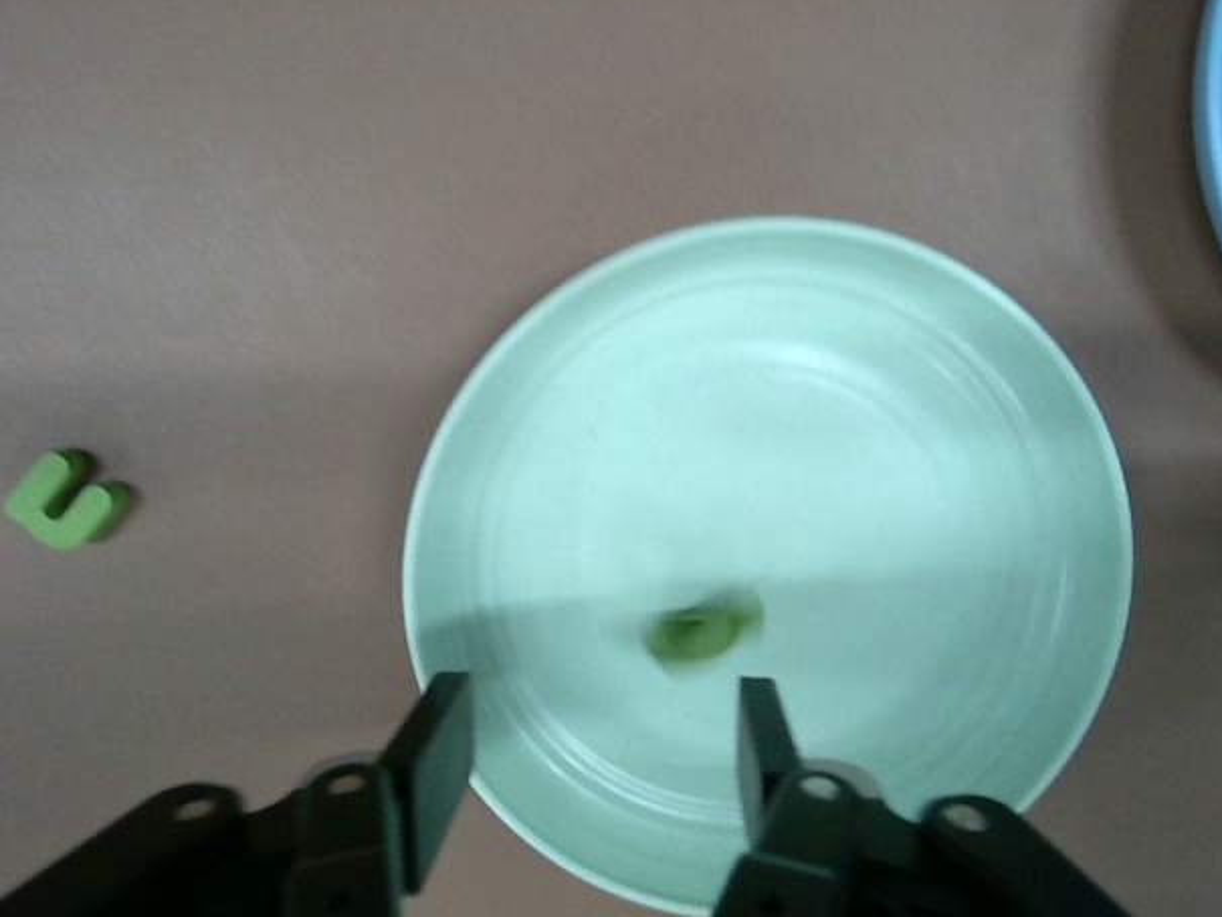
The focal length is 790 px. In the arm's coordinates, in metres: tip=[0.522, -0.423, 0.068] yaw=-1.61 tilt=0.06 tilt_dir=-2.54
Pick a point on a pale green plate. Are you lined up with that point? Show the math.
Pale green plate: at (804, 417)
Spot straight below the gripper: (609, 622)
Gap right in the image ≈ 0.057 m
Gap up in the image ≈ 0.060 m
Image right, in the arm's axes = (cos(yaw), sin(yaw)) = (cos(-1.61), sin(-1.61)) = (-0.039, -0.999)
Image up, in the arm's axes = (-sin(yaw), cos(yaw)) = (0.999, -0.039)
Move = gap right × image right + gap up × image up = 0.057 × (-0.039, -0.999) + 0.060 × (0.999, -0.039) = (0.058, -0.059) m
Goal = tip + move = (0.522, -0.423) + (0.058, -0.059) = (0.580, -0.482) m
Length of the move = √(0.058² + (-0.059)²) = 0.083 m
Lined up (within 0.02 m)? 0.083 ≥ 0.02, so no
